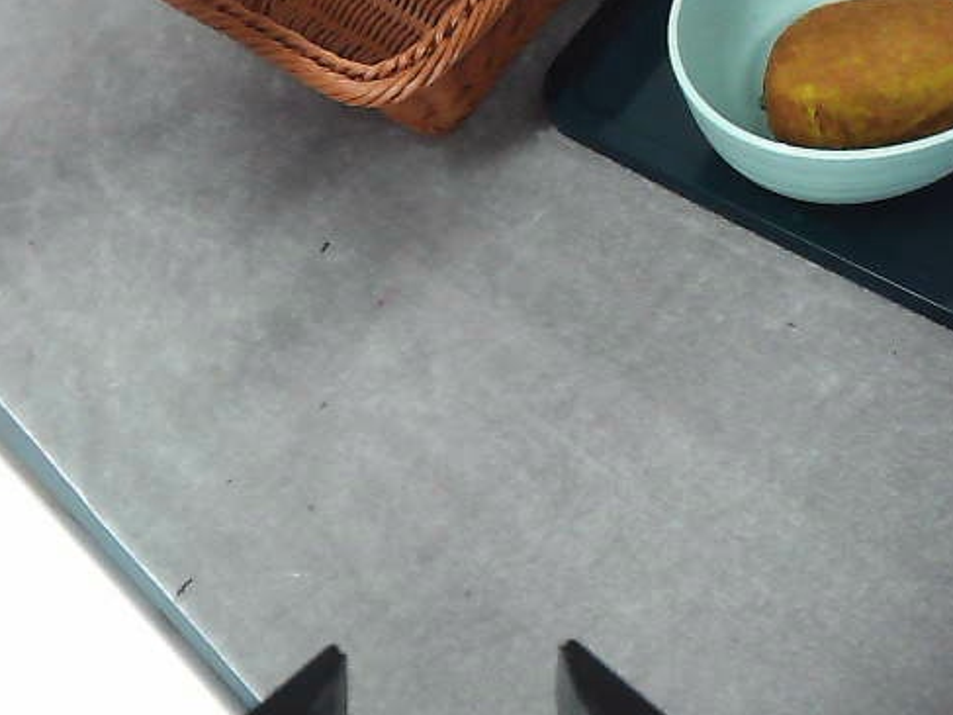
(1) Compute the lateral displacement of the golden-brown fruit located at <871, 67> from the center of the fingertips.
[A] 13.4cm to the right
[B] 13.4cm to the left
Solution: [A] 13.4cm to the right
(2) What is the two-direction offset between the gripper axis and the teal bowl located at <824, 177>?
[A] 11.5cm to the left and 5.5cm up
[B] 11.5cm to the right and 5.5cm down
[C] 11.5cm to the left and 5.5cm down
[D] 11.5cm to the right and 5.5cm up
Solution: [D] 11.5cm to the right and 5.5cm up
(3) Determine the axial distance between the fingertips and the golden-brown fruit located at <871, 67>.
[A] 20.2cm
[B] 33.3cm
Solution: [A] 20.2cm
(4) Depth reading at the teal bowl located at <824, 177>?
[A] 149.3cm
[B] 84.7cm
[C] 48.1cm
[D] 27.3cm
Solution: [D] 27.3cm
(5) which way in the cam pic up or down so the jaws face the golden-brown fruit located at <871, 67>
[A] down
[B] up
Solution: [B] up
